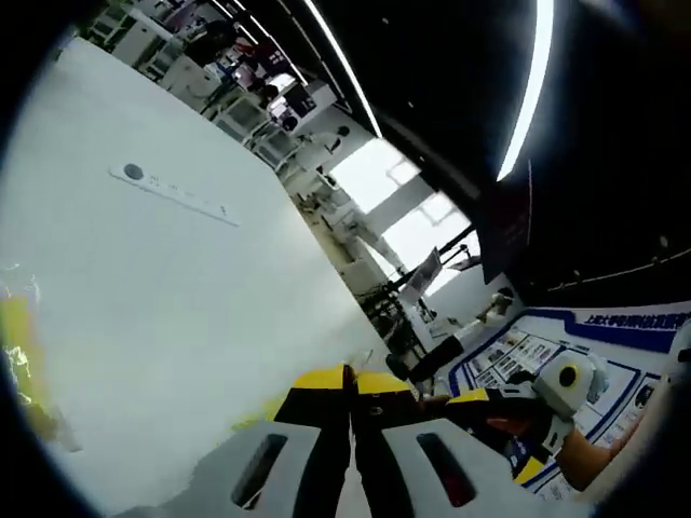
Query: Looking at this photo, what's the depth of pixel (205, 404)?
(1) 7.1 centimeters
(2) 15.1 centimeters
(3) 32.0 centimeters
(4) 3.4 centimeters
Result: 2
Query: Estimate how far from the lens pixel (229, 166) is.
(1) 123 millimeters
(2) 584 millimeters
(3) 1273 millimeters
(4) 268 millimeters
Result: 2
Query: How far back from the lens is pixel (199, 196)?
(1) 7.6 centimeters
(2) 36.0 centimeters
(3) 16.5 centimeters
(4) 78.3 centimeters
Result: 2
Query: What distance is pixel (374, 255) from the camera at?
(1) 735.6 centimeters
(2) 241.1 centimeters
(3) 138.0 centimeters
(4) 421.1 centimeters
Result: 2
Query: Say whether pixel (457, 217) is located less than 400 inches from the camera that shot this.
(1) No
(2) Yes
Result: 2
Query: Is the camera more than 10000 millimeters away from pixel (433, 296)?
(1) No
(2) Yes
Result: 1
